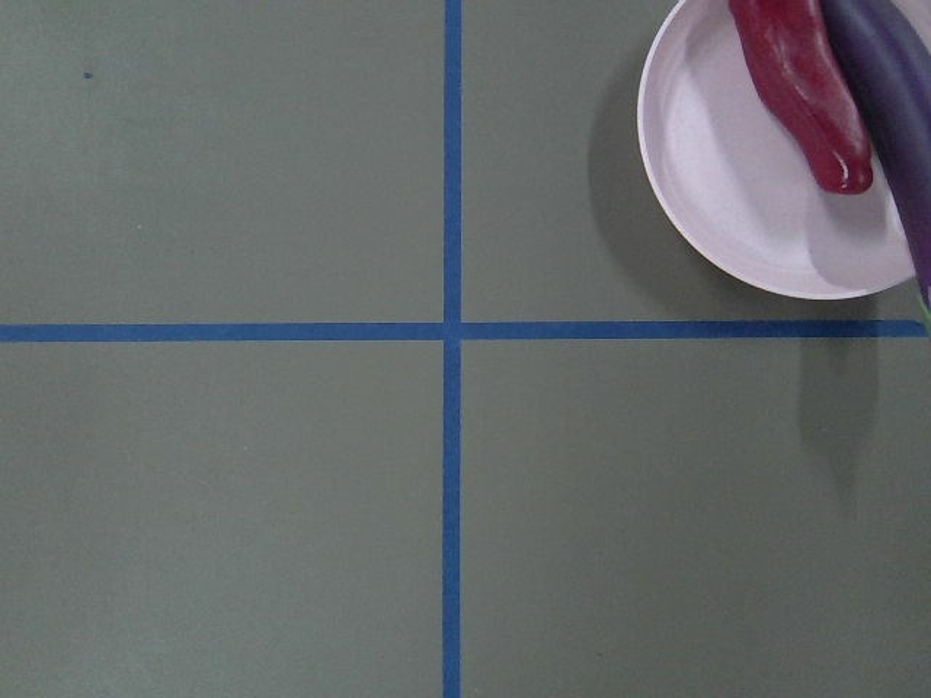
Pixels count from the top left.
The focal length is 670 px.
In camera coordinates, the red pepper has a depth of fourteen inches.
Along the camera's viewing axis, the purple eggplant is fourteen inches out.
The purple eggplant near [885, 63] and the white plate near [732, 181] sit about four inches from each other.
